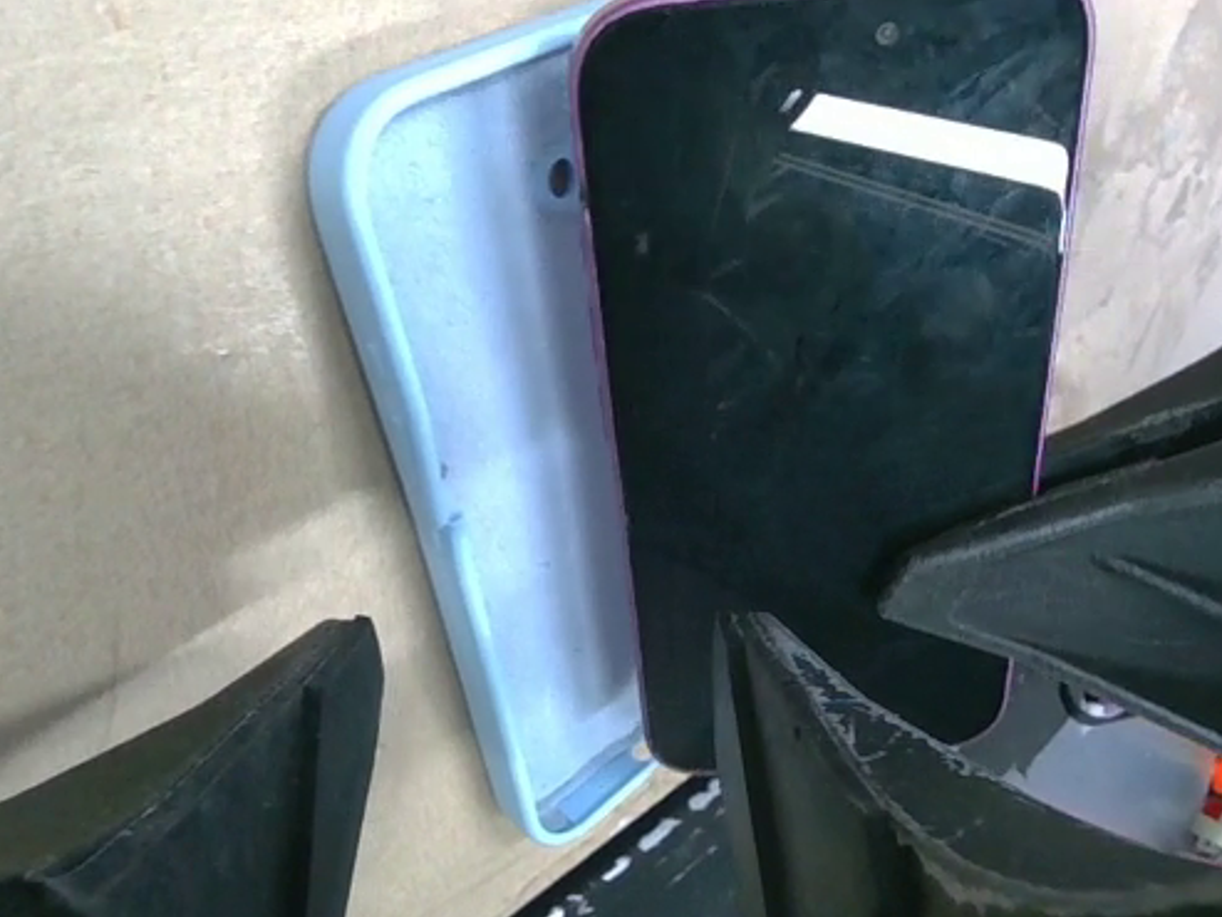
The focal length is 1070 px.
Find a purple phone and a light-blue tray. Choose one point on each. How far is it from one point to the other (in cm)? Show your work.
Purple phone: pixel (826, 117), depth ≈ 14.6 cm
Light-blue tray: pixel (439, 172), depth ≈ 15.5 cm
Offset across the image ≈ 5.5 cm
Depth offset = 15.5 - 14.6 = 0.9 cm
Straight-line distance = sqrt(offset across the image^2 + depth offset^2) = sqrt(5.5^2 + 0.9^2) = 5.6 cm
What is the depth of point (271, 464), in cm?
15.3
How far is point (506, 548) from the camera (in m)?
0.189
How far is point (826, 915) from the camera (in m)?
0.089
